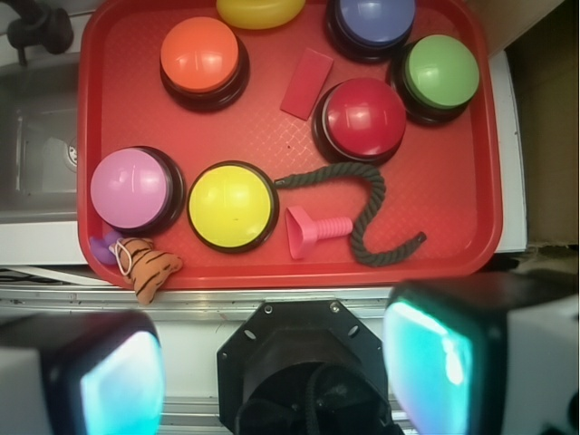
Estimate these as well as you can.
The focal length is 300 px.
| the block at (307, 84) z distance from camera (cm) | 28.4 |
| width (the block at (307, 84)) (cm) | 3.0 |
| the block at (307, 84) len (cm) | 6.2 |
